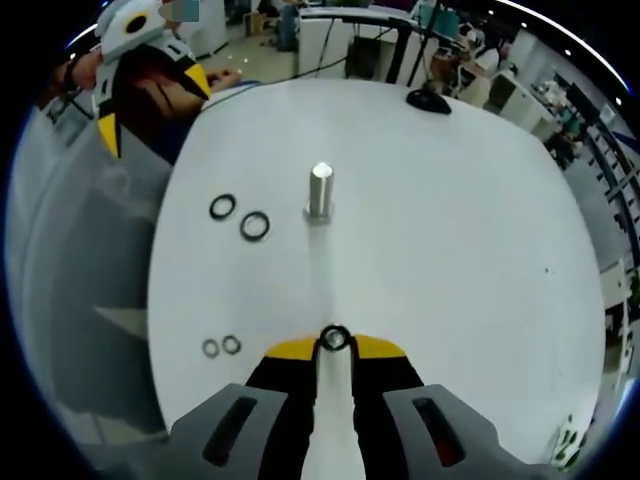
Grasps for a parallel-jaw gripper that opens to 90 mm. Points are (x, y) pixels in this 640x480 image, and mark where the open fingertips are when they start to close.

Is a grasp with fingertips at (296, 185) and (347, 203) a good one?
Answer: Yes

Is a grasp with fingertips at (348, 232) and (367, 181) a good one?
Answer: No

